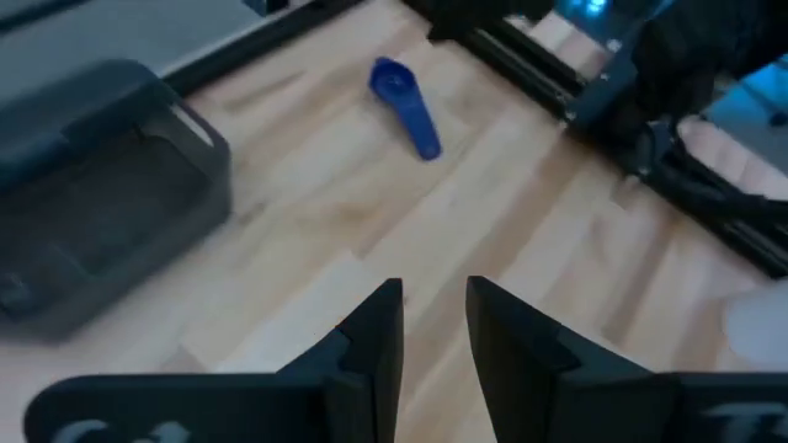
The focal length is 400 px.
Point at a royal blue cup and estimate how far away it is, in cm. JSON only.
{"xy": [405, 107], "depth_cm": 44.9}
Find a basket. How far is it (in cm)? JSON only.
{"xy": [105, 203], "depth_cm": 34.1}
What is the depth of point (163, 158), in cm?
37.3
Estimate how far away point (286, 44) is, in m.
0.490
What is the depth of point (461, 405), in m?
0.332
